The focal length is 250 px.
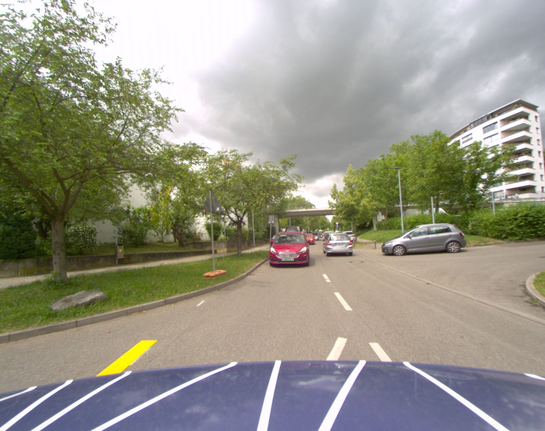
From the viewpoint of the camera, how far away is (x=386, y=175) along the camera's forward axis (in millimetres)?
36959

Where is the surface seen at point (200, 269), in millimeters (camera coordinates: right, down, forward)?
(-3305, 2525, 11467)

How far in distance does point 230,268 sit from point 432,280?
803cm

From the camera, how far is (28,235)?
1115 centimetres

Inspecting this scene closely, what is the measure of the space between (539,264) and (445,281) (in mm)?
4604

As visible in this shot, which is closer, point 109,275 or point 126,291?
point 126,291

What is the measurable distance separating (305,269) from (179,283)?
5.99m

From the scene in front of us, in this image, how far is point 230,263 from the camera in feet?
41.6

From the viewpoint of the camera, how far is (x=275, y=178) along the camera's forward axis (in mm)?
14769

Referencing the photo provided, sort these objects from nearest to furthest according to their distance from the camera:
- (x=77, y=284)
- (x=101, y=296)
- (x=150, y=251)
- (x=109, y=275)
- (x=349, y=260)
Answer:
(x=101, y=296)
(x=77, y=284)
(x=109, y=275)
(x=349, y=260)
(x=150, y=251)

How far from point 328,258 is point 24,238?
14.7 metres

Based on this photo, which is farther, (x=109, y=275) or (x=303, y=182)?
(x=303, y=182)

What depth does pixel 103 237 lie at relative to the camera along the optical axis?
780 inches

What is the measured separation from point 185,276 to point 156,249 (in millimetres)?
9942

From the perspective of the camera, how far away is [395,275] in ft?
29.8

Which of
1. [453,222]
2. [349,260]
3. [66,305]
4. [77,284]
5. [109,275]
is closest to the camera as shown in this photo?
[66,305]

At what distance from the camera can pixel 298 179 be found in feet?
42.5

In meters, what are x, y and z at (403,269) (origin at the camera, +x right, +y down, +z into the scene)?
(5.50, 2.27, 10.18)

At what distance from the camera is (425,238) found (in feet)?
43.8

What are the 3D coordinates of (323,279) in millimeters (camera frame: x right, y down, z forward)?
(1934, 2381, 9141)

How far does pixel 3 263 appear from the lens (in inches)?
413

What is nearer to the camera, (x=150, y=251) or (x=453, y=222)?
(x=150, y=251)

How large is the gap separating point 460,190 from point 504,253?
644 centimetres
